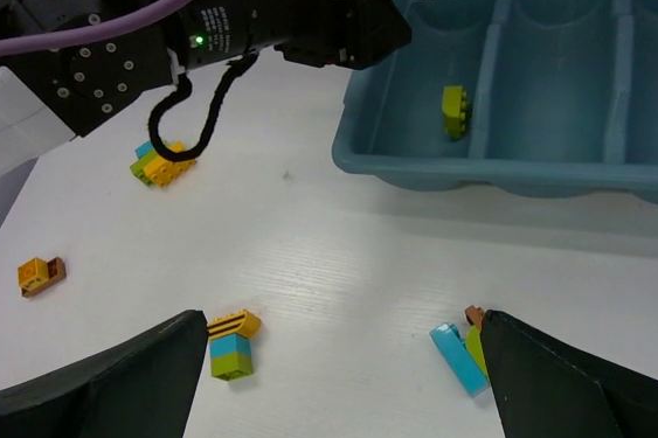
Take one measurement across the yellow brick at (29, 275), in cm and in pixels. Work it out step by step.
Actual span ≈ 4.0 cm
Opposite edges: (19, 281), (47, 266)
Span in the image = √((47 - 19)² + (281 - 266)²) = 32 px
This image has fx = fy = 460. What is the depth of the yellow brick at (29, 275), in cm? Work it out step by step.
Depth = focal length · actual span / span in the image = 460 · 4.0 / 32 = 57.5 cm
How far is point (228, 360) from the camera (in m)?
0.47
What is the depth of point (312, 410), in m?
0.45
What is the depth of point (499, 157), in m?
0.48
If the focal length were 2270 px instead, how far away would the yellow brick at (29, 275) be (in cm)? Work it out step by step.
Depth = focal length · actual span / span in the image = 2270 · 4.0 / 32 = 283.8 cm
